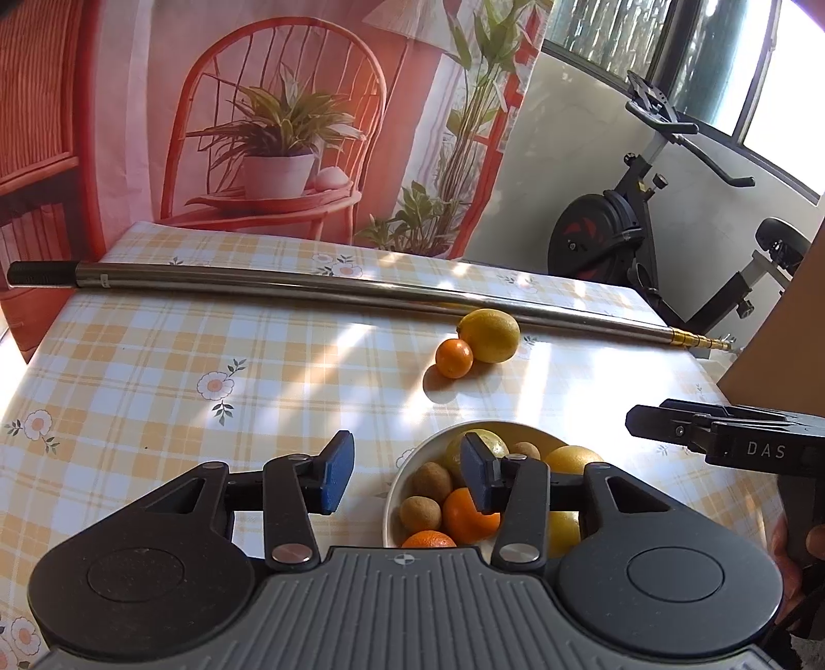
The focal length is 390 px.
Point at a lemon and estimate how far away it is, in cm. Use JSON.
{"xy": [491, 333], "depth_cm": 37.0}
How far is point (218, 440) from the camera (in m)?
0.255
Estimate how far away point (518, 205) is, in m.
1.527
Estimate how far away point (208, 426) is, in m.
0.260
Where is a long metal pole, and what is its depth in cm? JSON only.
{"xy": [93, 275], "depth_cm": 31.6}
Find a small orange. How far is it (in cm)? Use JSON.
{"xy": [454, 354], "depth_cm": 35.1}
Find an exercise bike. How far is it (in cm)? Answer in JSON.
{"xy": [603, 236], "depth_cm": 123.2}
